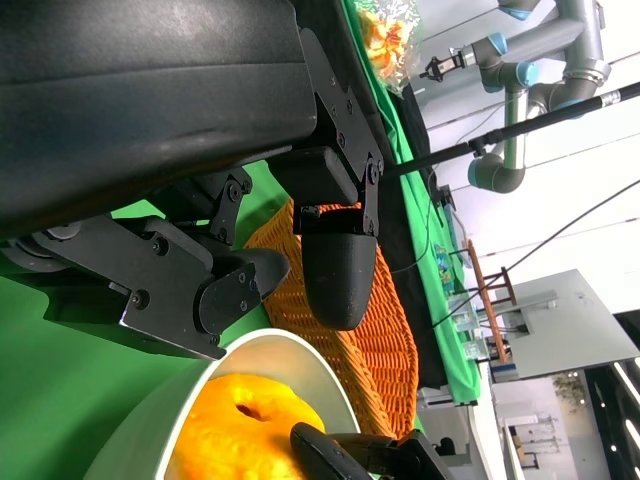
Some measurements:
Between the spot at pixel 598,274 and the spot at pixel 550,341, the more distant from the lens is the spot at pixel 598,274.
The camera sees the spot at pixel 509,283 at a depth of 4.0 ft.
The nearer to the camera, of the spot at pixel 120,399 and the spot at pixel 162,279, is the spot at pixel 162,279.
The camera depth at the spot at pixel 437,424 is 7.0 ft.
Along the camera's viewing axis, the spot at pixel 609,398 is 14.3 ft out.
